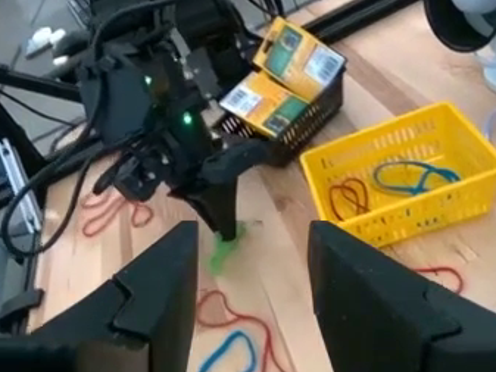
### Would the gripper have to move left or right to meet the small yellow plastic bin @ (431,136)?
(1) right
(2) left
(1)

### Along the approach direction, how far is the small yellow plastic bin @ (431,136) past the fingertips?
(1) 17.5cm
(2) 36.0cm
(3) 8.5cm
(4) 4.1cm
(2)

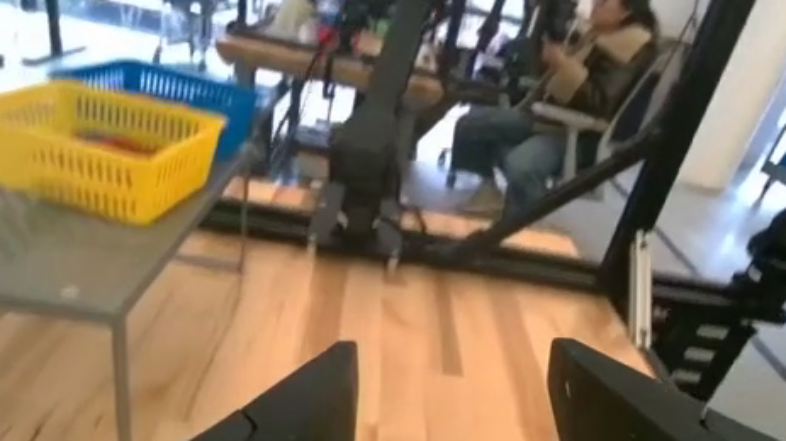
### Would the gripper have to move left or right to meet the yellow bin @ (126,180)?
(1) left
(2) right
(1)

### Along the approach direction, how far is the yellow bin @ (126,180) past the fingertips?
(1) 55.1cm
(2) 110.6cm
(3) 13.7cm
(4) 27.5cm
(4)

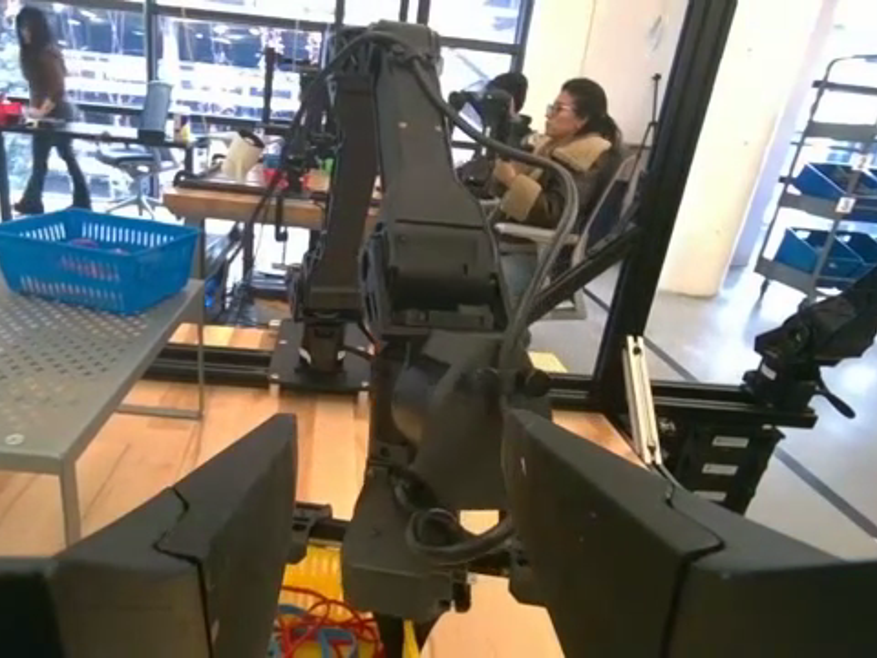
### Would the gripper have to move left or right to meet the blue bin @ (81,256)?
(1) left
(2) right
(1)

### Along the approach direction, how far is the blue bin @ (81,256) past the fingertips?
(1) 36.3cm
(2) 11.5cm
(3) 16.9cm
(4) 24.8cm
(1)

